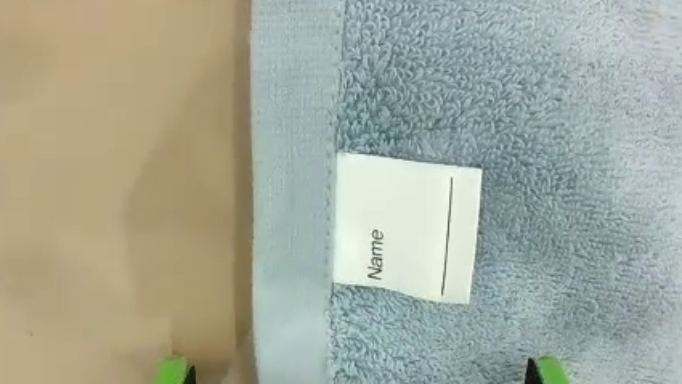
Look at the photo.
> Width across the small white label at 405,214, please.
Roughly 3.3 centimetres
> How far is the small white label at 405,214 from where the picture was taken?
Roughly 13.2 centimetres
